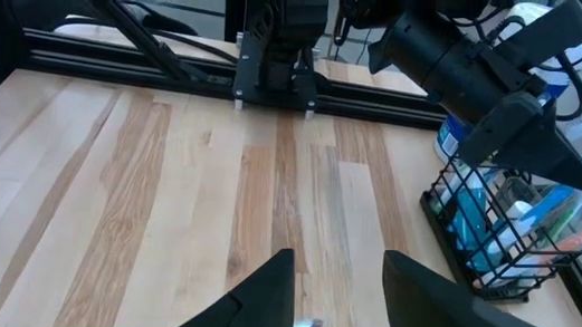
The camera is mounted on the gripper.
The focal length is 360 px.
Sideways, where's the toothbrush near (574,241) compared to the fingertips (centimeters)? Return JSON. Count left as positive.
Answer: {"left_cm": -24.0}
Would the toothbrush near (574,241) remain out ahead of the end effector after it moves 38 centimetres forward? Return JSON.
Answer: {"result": false}
